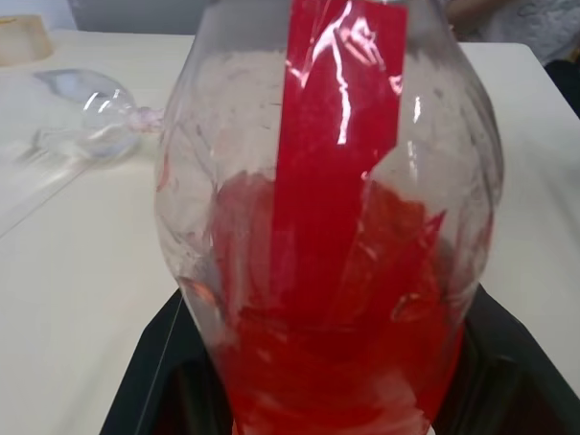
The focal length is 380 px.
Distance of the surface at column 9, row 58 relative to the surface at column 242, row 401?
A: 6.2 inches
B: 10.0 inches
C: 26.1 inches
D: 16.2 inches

C

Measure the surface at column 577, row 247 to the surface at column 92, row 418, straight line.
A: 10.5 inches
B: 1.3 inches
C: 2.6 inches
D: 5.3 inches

A

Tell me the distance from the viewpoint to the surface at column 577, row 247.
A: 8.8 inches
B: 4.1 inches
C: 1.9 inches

A

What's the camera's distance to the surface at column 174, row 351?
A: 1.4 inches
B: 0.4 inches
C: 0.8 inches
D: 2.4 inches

D

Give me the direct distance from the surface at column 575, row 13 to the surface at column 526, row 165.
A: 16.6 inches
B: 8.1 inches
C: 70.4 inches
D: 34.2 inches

D

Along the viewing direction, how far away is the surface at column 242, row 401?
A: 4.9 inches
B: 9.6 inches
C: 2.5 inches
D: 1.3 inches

C

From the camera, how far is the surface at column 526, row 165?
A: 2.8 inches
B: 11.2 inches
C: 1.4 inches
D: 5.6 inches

B

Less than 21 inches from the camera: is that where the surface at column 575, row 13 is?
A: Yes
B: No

B

